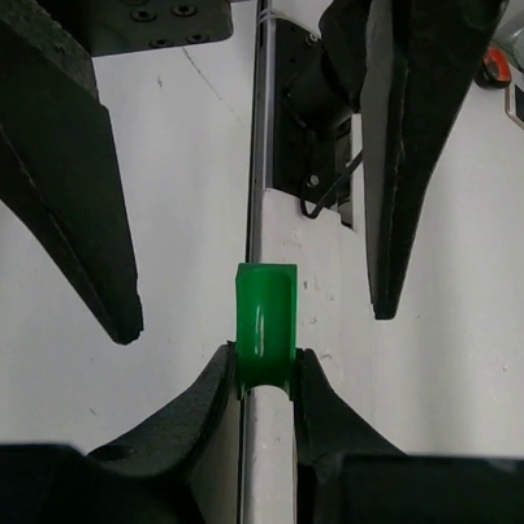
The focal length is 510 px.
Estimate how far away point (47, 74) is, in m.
0.10
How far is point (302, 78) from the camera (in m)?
0.47
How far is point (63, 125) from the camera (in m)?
0.11
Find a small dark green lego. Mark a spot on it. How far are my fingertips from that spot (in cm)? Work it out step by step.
Where the fingertips would meet: pixel (269, 357), depth ≈ 14.9 cm
Small dark green lego: pixel (265, 317), depth ≈ 13.1 cm
Ahead = object depth - fingertip depth = 13.1 - 14.9 = -1.8 cm
Right of the fingertips ≈ 0.0 cm
Down from the fingertips ≈ -1.2 cm
Total distance = √(ahead² + right² + down²) = √((-1.8)² + 0.0² + (-1.2)²) = 2.2 cm
